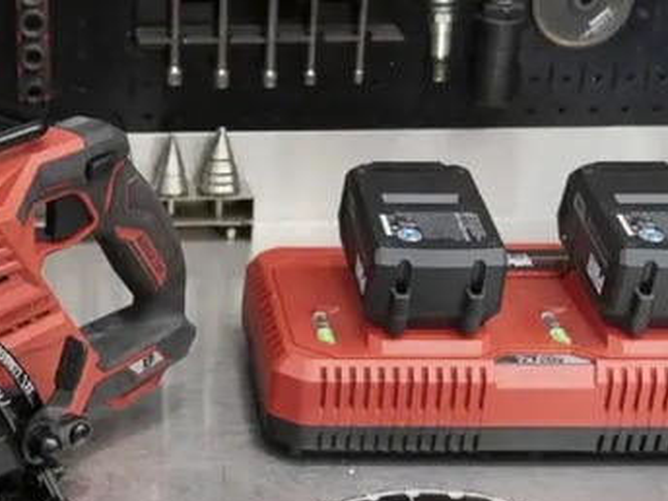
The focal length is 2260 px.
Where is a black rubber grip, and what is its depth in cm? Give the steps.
Location: (123, 241)
Endpoints: (82, 119), (162, 356)
Span in the image = sqrt((162 - 82)^2 + (356 - 119)^2) = 250 px
True span ≈ 14.0 cm
Distance = focal length * true span / span in the image = 2260 * 14.0 / 250 = 126.6 cm
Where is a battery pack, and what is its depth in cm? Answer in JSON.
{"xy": [653, 247], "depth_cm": 124.8}
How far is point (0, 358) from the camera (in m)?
1.175
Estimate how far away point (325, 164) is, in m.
1.556
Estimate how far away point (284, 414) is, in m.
1.259
